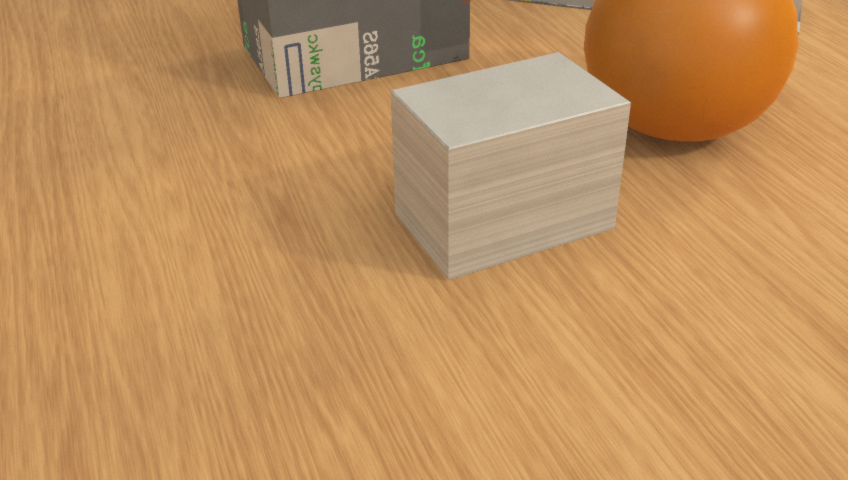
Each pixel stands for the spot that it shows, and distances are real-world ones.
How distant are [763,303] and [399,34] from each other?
0.699 ft

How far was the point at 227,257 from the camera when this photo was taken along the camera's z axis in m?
0.331

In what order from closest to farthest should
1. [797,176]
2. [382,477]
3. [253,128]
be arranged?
[382,477] < [797,176] < [253,128]

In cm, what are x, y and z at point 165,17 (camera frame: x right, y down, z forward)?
(-14.0, -12.1, 50.9)

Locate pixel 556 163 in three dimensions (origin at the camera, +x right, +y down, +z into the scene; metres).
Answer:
(0.044, -0.025, 0.311)

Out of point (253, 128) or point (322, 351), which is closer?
point (322, 351)

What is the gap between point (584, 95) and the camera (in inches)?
12.39

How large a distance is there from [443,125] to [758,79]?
0.429 ft

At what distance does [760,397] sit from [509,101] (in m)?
0.122

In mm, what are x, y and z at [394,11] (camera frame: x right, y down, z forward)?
(-14, -105, 428)

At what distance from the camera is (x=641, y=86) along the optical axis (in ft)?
1.167

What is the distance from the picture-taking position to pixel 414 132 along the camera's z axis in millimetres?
310

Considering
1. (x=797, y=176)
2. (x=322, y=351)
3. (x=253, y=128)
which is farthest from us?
(x=253, y=128)

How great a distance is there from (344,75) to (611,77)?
0.132 metres

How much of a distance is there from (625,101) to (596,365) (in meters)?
0.089

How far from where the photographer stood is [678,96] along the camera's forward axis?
0.351 m

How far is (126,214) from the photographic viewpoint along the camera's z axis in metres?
0.354

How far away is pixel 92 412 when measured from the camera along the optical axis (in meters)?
0.271

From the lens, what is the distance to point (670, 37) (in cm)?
34.3

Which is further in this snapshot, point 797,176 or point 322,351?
point 797,176

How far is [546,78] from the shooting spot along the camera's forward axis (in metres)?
0.325

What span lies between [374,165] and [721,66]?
13.8cm

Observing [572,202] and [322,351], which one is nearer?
[322,351]
